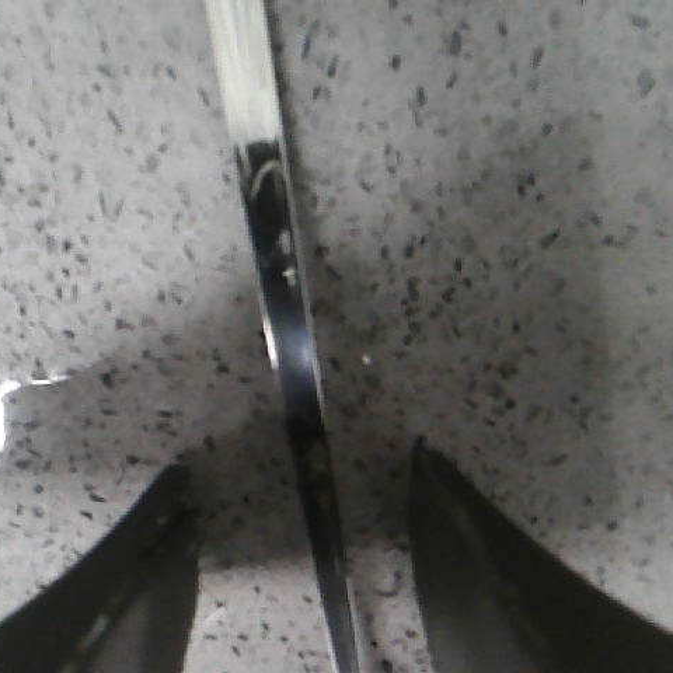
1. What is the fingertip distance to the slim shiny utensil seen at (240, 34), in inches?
3.0 inches
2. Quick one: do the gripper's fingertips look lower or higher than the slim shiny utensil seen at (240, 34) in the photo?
lower
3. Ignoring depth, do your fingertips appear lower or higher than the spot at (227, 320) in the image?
lower
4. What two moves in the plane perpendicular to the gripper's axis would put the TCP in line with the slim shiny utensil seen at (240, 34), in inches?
0.4 inches to the left, then 2.9 inches up
